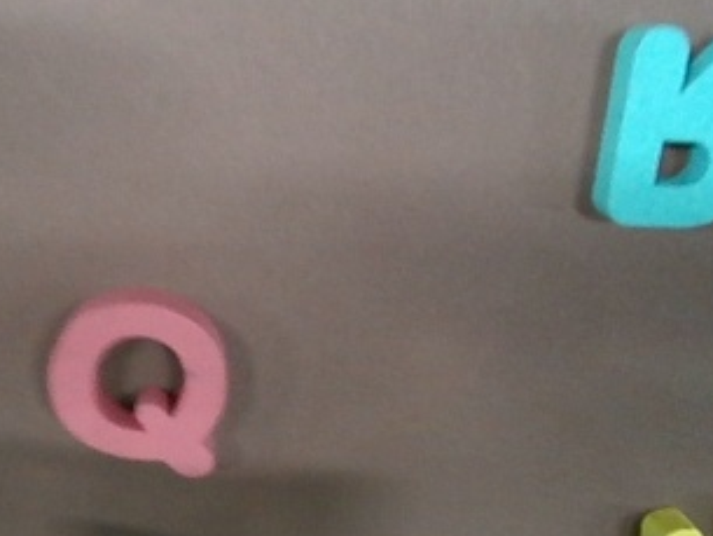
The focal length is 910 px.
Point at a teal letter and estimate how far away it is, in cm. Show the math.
Pixel: (674, 99)
Edges: (669, 228), (700, 56)
Span in pixels = √((700 - 669)² + (228 - 56)²) = 175 px
Actual span ≈ 3.0 cm
Distance from the camera = focal length · actual span / span in pixels = 910 · 3.0 / 175 = 15.6 cm
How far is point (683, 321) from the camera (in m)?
0.173
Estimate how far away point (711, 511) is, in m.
0.188
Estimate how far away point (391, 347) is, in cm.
17.3
